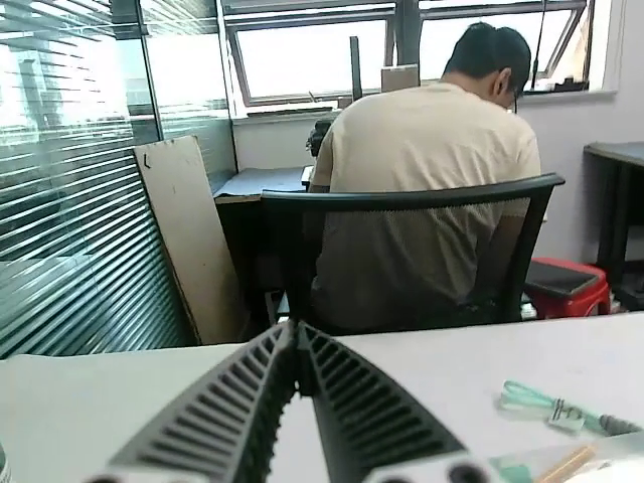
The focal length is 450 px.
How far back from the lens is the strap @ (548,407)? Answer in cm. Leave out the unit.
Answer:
42.9
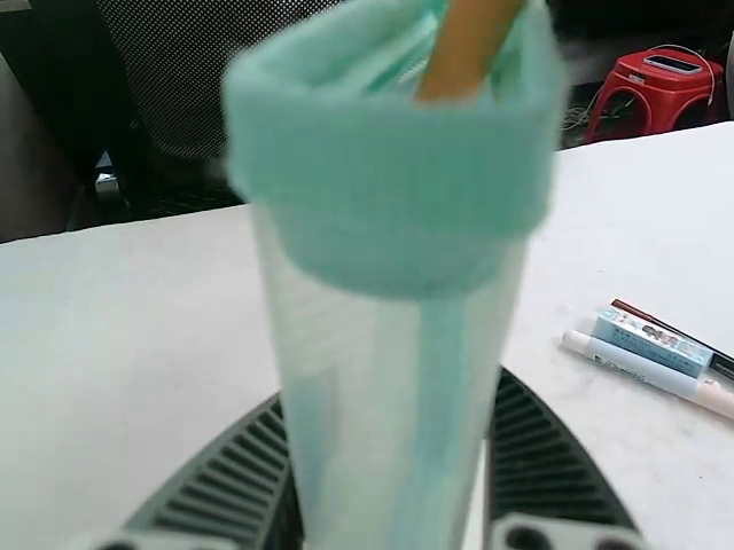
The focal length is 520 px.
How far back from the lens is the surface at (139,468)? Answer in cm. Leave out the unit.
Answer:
25.3
